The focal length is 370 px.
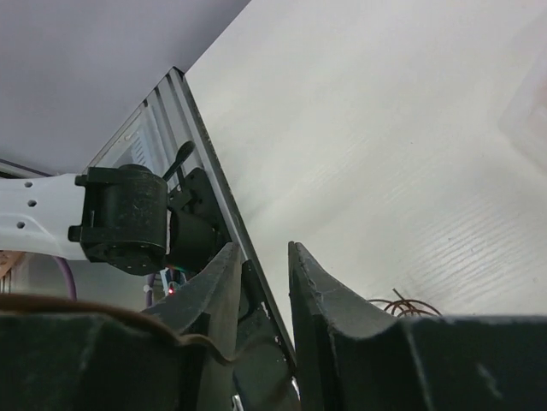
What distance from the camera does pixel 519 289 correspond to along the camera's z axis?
24.1cm

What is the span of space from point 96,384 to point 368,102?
1.147 feet

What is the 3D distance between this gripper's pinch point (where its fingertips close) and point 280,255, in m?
0.213

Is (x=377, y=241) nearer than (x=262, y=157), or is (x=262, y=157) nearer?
(x=377, y=241)

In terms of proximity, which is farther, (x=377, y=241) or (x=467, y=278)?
(x=377, y=241)

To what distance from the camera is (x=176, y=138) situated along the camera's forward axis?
20.28 inches

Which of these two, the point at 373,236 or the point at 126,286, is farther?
the point at 126,286

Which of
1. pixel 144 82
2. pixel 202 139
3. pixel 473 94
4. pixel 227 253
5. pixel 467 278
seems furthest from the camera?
pixel 144 82

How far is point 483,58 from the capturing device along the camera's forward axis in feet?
0.968

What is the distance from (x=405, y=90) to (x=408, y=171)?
0.077 m

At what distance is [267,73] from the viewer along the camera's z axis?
44.2 cm

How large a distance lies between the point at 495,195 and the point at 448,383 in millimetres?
275

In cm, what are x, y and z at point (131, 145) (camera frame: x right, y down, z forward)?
(-22.8, -9.6, 58.5)

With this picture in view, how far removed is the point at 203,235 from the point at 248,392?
15.4cm

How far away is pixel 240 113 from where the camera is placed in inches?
17.74

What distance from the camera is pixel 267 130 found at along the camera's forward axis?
1.362ft

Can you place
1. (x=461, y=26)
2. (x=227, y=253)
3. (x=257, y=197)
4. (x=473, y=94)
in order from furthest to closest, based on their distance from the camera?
(x=257, y=197) > (x=461, y=26) > (x=473, y=94) > (x=227, y=253)

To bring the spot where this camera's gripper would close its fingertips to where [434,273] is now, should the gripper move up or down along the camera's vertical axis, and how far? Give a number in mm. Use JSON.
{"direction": "down", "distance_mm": 33}

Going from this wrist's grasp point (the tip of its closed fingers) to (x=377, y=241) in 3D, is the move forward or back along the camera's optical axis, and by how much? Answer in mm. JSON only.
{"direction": "forward", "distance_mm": 157}

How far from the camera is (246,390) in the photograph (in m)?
0.337

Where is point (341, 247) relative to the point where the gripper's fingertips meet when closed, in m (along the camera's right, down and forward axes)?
(0.064, 0.020, 0.174)

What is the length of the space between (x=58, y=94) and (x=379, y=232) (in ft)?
1.663

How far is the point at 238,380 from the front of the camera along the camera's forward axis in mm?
344

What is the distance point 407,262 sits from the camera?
0.287 meters

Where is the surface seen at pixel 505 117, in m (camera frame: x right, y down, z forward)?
(0.171, -0.065, 0.274)

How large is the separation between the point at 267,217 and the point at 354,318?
0.309m

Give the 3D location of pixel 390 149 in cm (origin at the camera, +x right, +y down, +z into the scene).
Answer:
(10.1, -4.9, 32.1)
